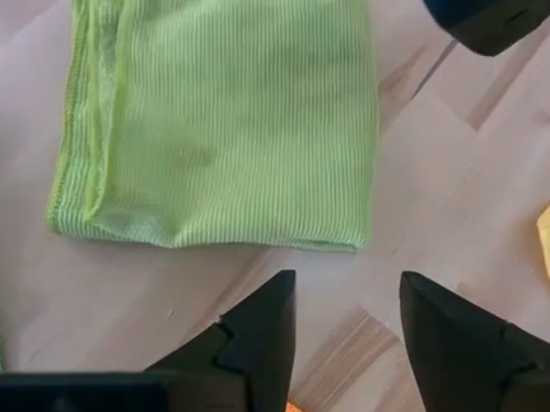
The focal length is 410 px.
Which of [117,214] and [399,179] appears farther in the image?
[399,179]

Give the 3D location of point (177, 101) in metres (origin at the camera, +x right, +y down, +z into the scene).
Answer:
(-0.050, -0.055, 0.221)

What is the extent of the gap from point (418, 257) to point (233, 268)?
0.333ft

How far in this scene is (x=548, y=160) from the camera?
0.244m

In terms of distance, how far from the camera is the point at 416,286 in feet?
0.300

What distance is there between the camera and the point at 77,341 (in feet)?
0.649

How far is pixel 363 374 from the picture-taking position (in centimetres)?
21.0

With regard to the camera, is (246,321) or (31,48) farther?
(31,48)

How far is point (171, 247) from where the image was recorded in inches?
8.10

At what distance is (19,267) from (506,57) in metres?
0.298

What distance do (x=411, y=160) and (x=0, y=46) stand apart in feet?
0.724

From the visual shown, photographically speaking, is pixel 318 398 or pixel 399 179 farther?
pixel 399 179

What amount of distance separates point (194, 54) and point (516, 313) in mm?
231

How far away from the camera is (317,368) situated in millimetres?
208

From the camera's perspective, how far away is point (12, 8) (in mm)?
220

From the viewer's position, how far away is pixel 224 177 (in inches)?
8.55

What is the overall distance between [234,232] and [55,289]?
8.7 cm

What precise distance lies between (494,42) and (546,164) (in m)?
0.164

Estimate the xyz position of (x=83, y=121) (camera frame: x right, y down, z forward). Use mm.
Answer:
(-95, -42, 216)

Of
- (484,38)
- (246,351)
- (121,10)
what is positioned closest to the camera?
(246,351)

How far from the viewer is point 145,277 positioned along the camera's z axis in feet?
0.676

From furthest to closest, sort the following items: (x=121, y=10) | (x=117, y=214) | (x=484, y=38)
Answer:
(x=121, y=10) > (x=117, y=214) > (x=484, y=38)

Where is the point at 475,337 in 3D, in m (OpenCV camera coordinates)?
(0.033, 0.022, 0.065)
